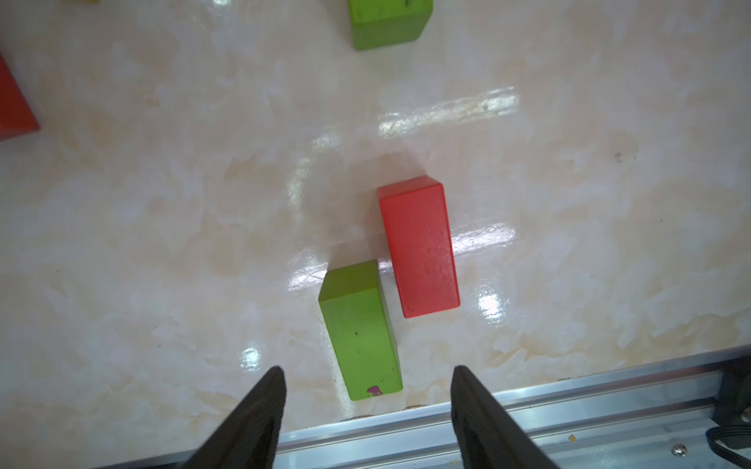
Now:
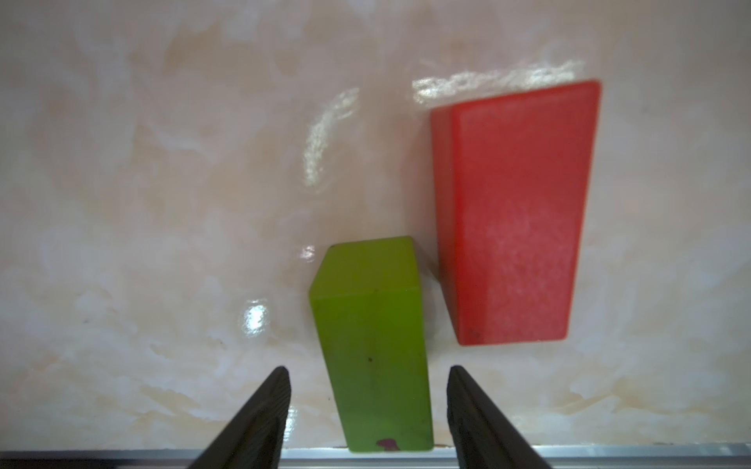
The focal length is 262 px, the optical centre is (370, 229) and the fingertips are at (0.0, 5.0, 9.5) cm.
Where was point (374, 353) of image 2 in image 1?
[358, 328]
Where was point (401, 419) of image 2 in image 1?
[380, 370]
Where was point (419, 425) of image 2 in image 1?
[390, 372]
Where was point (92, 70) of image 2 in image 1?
[179, 185]
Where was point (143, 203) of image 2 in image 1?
[205, 259]
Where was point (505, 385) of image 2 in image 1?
[453, 351]
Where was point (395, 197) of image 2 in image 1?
[363, 237]
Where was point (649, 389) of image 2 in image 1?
[542, 340]
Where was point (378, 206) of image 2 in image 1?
[354, 244]
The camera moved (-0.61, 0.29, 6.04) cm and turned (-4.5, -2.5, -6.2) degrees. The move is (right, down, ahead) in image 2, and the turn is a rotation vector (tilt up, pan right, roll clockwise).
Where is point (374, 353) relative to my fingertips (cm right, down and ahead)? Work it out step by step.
Same point in image 1: (358, 328)
Lens distortion: small
With the camera's turn undone = (358, 328) rotated by (4.5, 2.5, 6.2) degrees = (360, 304)
Parallax in y = 304 − 353 = -49 px
Pixels from centre = 304 − 229 = 75 px
Depth = (focal length × move down − pixels from centre × move ahead) / parallax = (262 × 0.29 − 75 × 6.04) / (-49) = (75.98 − 453) / (-49) = -377.02 / (-49) = 7.7 cm
Right of the camera ≈ 0.1 cm
Down from the camera ≈ 3.4 cm
From the fingertips = (right, down, depth) − fingertips = (0.1, 3.4, 7.7) − (0.0, 5.0, 9.5) = (0.1, -1.6, -1.8) cm
If I closed now, would that point be between the fingertips? no
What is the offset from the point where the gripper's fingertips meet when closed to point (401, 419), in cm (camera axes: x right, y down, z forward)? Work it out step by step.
Same point in image 1: (380, 370)
Lens distortion: small
With the camera's turn undone = (380, 370) rotated by (4.5, 2.5, 6.2) degrees = (377, 346)
Parallax in y = 346 − 419 = -73 px
Pixels from centre = 346 − 229 = 117 px
Depth = (focal length × move down − pixels from centre × move ahead) / parallax = (262 × 0.29 − 117 × 6.04) / (-73) = (75.98 − 706.68) / (-73) = -630.7 / (-73) = 8.6 cm
Right of the camera ≈ 1.0 cm
Down from the camera ≈ 5.9 cm
From the fingertips = (right, down, depth) − fingertips = (1.0, 5.9, 8.6) − (0.0, 5.0, 9.5) = (1.0, 0.9, -0.9) cm
If I closed now, would that point be between the fingertips? yes
